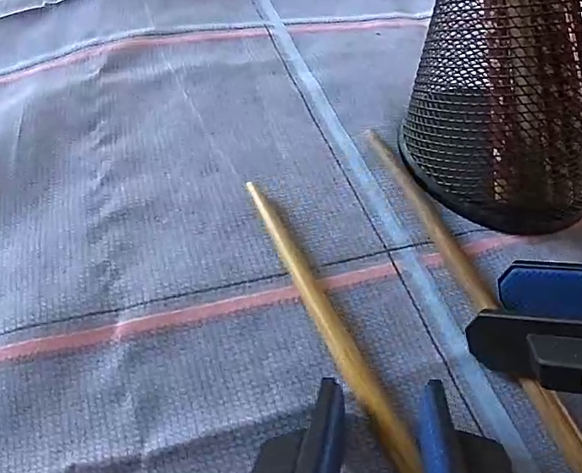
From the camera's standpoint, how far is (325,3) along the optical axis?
27.0 centimetres

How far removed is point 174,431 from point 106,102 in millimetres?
139

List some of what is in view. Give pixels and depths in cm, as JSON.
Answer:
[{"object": "checked cloth", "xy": [34, 244], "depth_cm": 15.4}]

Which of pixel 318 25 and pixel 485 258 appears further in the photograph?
pixel 318 25

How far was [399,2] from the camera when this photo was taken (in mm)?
278

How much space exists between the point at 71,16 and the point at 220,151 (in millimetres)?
142

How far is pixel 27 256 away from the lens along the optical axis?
151mm

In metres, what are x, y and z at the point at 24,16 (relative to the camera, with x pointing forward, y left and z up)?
(0.247, 0.154, 0.122)

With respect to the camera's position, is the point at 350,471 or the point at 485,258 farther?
the point at 485,258

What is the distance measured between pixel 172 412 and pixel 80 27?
0.206 meters

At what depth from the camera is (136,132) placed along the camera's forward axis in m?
0.191

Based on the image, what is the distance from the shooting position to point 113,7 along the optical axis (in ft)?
0.821

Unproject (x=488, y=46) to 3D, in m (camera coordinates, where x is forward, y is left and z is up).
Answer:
(0.134, -0.054, 0.055)

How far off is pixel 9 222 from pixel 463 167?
6.04 inches

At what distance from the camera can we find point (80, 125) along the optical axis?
7.55 inches

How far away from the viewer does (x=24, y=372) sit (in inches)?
4.97

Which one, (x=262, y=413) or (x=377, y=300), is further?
(x=377, y=300)

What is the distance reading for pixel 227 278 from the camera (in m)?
0.151
